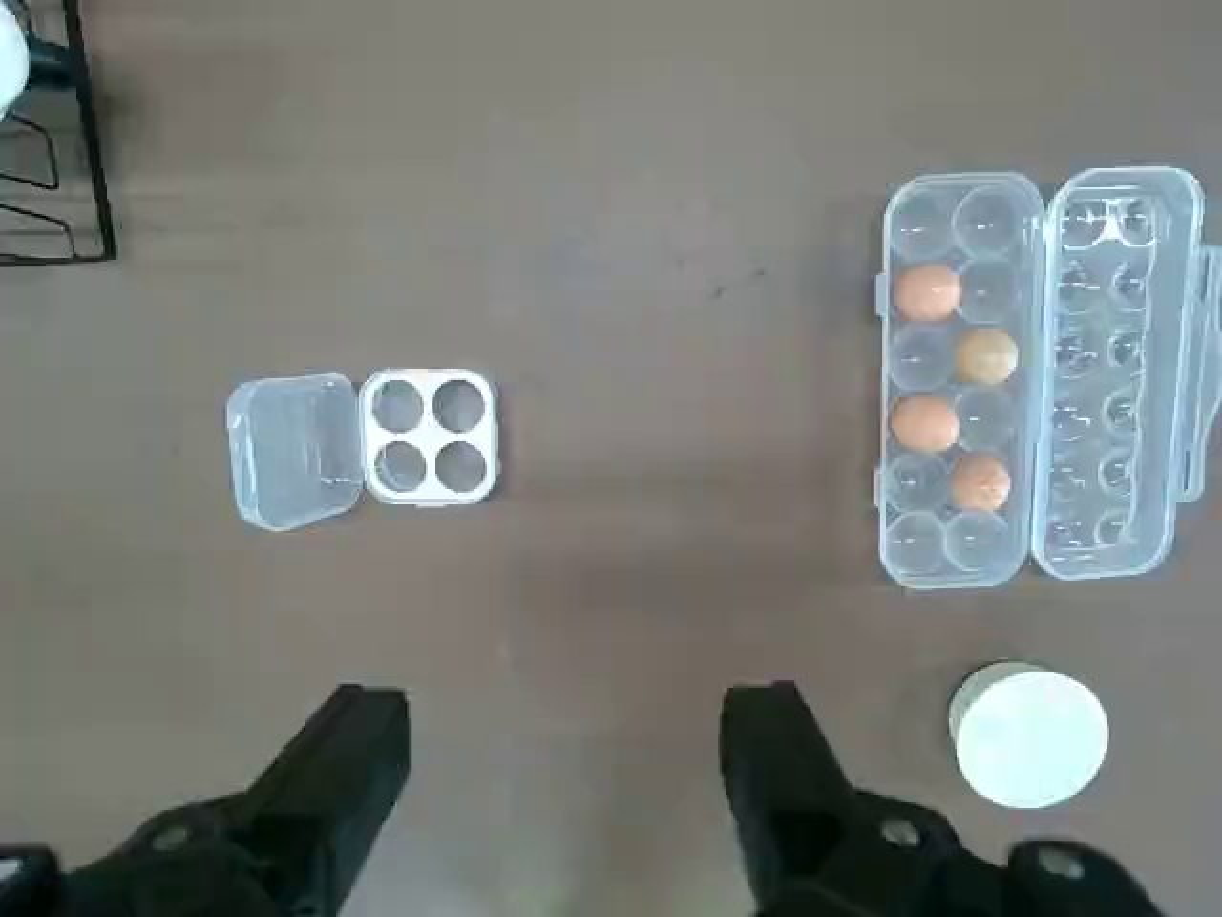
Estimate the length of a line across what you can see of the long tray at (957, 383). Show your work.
Actual span ≈ 26.5 cm
Opposite edges: (1048, 207), (1048, 572)
Span in the image = 572 - 207 = 365 px
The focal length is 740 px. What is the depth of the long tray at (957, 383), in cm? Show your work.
Distance from the camera = focal length * actual span / span in the image = 740 * 26.5 / 365 = 53.7 cm
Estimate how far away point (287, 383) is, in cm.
48.9
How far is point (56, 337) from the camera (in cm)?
57.6
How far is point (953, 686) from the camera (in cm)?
61.1
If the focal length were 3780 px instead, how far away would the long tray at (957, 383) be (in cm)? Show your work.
Distance from the camera = focal length * actual span / span in the image = 3780 * 26.5 / 365 = 274.4 cm
